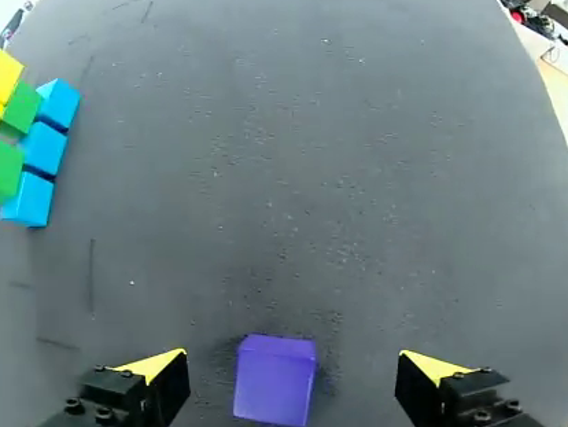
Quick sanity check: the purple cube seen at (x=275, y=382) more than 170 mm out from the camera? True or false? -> false
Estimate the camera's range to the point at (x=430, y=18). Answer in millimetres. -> 168 mm
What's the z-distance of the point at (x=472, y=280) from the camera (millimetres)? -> 123 mm
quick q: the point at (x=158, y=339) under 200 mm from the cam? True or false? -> true
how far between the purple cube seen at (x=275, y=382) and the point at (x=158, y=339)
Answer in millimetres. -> 71 mm
